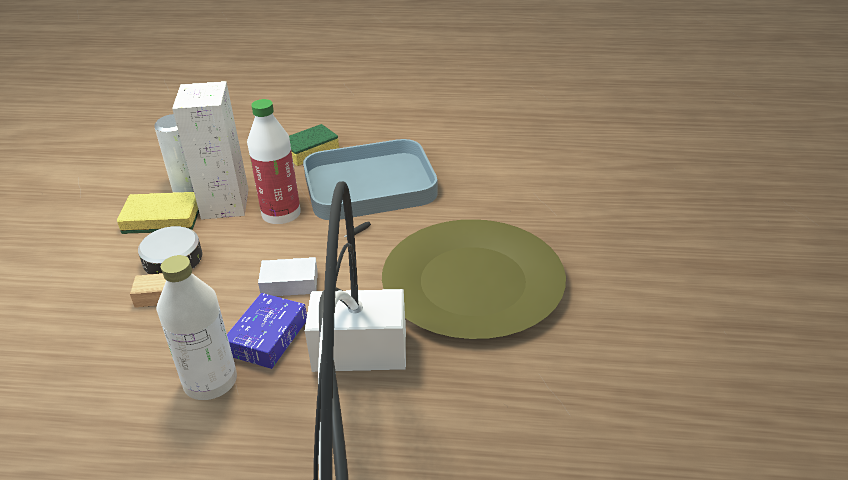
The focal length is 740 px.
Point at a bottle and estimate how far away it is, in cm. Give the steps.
Location: (272, 166)
Edges: (260, 99), (283, 223)
Apparent span = √((283 − 260)² + (223 − 99)²) = 126 px
Actual span ≈ 19.7 cm
Depth = focal length × actual span / apparent span = 740 × 19.7 / 126 = 115.7 cm
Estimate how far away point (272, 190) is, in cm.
110.9
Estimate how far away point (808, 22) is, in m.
1.73
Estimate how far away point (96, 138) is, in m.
1.38
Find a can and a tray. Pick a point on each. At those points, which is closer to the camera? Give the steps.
Can: at (169, 246), depth ≈ 105.2 cm
Tray: at (371, 177), depth ≈ 124.1 cm
Depths: 105.2 < 124.1
Closer to the camera: can
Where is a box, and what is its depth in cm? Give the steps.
Location: (211, 149)
Edges: (197, 83), (224, 217)
Apparent span = √((224 − 197)² + (217 − 83)²) = 137 px
Actual span ≈ 20.9 cm
Depth = focal length × actual span / apparent span = 740 × 20.9 / 137 = 112.9 cm
